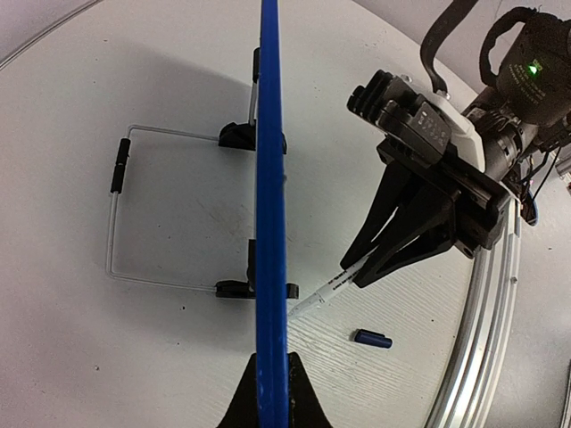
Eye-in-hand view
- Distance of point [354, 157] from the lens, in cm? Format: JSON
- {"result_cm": 36.6}
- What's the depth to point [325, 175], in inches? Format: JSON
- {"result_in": 13.5}
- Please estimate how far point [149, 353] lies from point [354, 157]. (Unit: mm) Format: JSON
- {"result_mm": 312}
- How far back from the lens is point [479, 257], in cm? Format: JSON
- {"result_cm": 37.2}
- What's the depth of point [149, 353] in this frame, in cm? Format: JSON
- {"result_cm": 22.4}
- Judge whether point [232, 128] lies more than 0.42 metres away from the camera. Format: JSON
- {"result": false}
